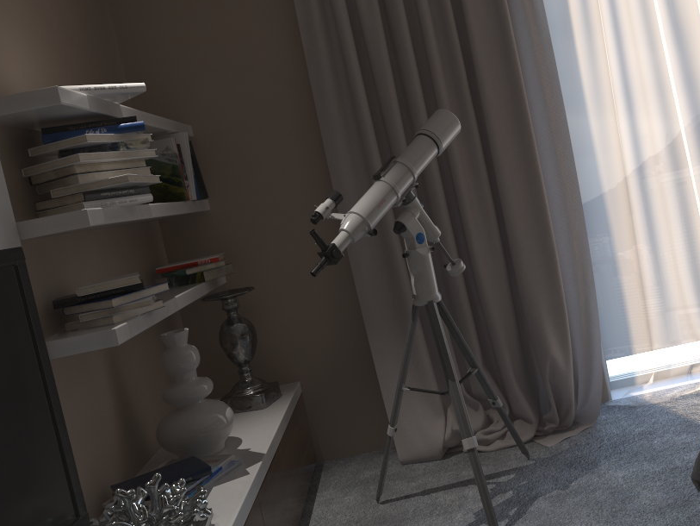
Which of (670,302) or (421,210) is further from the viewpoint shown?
(670,302)

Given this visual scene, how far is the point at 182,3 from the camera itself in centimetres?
333

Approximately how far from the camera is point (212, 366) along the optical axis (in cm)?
348

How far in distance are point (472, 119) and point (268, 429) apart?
4.90 ft

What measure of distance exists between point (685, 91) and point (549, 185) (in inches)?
30.2

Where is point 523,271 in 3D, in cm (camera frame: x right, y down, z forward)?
(73, 3, 312)

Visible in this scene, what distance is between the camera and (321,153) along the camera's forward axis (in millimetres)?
3360

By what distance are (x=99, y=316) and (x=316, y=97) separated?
4.75 feet

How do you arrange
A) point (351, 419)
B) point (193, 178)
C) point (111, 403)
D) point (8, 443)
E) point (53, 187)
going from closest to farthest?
1. point (8, 443)
2. point (53, 187)
3. point (111, 403)
4. point (193, 178)
5. point (351, 419)

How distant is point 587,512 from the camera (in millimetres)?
2423

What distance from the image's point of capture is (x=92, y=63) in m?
3.02

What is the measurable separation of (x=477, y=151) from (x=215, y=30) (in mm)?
1247

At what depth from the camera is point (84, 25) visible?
3017mm

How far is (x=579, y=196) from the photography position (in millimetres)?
3186

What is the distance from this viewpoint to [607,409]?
330cm

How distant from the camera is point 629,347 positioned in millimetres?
3304

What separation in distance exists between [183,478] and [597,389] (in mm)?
1801

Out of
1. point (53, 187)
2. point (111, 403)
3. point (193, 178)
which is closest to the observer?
point (53, 187)

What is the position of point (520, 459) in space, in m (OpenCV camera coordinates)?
(0.68, 0.78, 2.99)

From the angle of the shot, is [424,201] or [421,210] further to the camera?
[424,201]

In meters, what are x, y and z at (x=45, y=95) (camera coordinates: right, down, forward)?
(-0.79, -0.44, 2.06)

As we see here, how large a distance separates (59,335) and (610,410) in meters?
2.26
